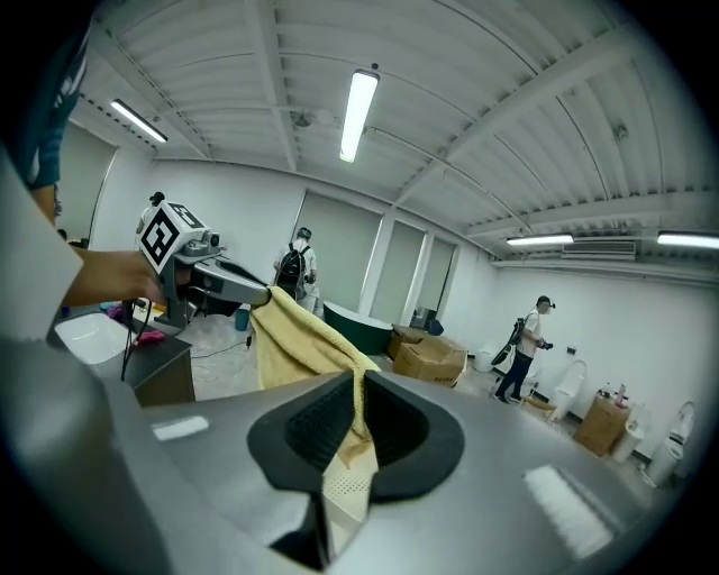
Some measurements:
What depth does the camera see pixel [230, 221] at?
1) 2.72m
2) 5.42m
1) 2.72m
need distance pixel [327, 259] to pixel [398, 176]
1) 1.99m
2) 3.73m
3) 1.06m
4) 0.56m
1) 1.99m
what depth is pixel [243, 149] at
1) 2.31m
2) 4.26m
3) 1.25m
1) 2.31m
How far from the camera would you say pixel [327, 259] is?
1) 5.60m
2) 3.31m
2) 3.31m
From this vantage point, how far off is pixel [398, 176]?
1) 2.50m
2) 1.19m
1) 2.50m
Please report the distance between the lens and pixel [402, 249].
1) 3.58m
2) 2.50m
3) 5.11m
1) 3.58m
